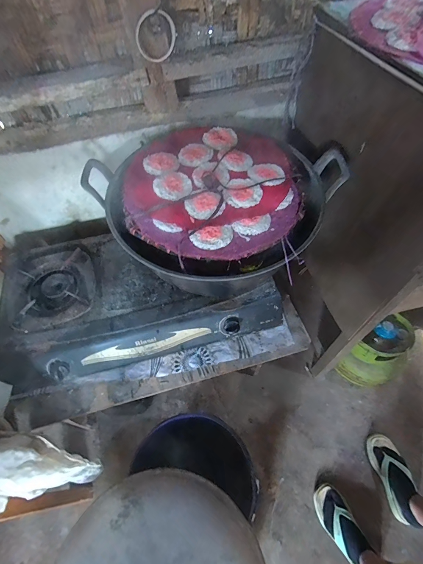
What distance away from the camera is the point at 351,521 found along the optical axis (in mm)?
855

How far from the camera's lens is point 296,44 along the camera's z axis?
72.3cm

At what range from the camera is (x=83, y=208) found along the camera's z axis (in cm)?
89.1

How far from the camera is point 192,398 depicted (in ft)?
3.69

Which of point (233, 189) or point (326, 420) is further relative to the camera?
point (326, 420)

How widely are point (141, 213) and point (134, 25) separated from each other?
42.9 centimetres

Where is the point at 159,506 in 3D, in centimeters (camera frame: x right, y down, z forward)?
(-11.1, 47.8, 60.8)

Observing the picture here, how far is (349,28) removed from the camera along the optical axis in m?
0.53

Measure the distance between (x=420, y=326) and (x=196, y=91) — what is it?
1084 mm

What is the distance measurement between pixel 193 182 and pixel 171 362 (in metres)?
0.45

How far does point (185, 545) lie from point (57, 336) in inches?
20.28

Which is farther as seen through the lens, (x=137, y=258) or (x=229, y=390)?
(x=229, y=390)

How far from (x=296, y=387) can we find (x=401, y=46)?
1.03 meters

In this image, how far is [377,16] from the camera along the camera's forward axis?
535 millimetres

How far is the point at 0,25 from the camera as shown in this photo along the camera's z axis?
622mm

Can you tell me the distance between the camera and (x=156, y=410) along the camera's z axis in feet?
3.62

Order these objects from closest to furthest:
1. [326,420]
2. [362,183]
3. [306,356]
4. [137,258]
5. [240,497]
[137,258] → [362,183] → [240,497] → [326,420] → [306,356]

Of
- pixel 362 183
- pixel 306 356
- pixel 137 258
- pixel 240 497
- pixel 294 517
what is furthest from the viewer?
pixel 306 356

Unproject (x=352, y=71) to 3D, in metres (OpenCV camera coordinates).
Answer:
(0.274, -0.407, 0.552)

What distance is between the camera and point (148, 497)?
24.48 inches

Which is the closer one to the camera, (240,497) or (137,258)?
(137,258)

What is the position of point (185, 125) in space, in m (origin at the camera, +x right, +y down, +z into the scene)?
(-0.071, -0.416, 0.760)

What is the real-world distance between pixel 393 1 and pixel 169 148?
0.52 meters
